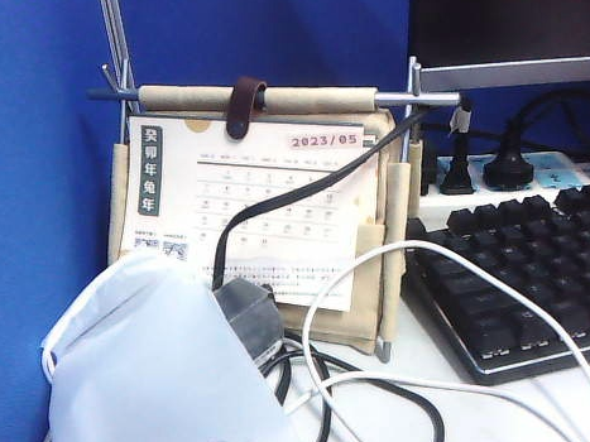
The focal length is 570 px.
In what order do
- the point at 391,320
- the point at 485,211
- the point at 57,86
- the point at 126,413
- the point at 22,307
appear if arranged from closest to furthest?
1. the point at 126,413
2. the point at 22,307
3. the point at 391,320
4. the point at 57,86
5. the point at 485,211

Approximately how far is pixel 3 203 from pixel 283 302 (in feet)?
0.547

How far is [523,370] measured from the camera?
1.074 ft

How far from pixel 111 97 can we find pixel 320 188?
17.3 centimetres

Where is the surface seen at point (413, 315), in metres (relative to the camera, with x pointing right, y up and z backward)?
(0.080, -0.064, -0.387)

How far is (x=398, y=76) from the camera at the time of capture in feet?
1.746

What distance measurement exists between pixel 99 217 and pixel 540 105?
373 millimetres

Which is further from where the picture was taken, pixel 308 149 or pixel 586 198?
pixel 586 198

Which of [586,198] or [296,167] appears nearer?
[296,167]

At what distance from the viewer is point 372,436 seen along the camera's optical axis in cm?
30.2

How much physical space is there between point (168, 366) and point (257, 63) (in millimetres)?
328

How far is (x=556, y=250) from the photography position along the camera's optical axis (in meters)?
0.375

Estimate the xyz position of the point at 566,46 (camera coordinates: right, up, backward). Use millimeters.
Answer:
(180, 116, -386)

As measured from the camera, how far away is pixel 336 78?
1.745ft

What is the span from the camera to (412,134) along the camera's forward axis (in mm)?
346

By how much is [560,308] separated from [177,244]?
0.774 ft

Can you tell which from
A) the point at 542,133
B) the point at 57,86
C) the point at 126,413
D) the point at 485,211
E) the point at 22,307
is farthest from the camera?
the point at 542,133

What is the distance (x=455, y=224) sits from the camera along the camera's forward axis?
410mm

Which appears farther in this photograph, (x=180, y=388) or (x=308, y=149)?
(x=308, y=149)

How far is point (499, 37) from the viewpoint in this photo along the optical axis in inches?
15.09

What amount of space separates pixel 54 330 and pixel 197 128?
0.493 ft

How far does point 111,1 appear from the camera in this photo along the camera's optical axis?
1.614 ft

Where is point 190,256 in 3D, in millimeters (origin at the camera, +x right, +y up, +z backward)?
(-68, -24, -372)
